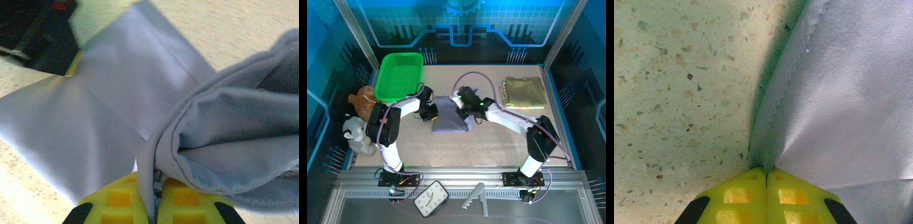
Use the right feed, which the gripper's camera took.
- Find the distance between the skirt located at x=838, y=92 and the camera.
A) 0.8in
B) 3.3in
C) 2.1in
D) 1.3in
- B
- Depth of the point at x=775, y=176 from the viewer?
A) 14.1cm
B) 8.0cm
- B
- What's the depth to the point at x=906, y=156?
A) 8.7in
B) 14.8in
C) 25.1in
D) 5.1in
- D
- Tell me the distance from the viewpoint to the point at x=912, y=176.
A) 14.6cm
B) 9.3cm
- A
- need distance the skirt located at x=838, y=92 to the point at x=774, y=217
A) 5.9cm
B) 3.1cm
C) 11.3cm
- A
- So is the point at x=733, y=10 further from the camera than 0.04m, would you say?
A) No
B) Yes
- B
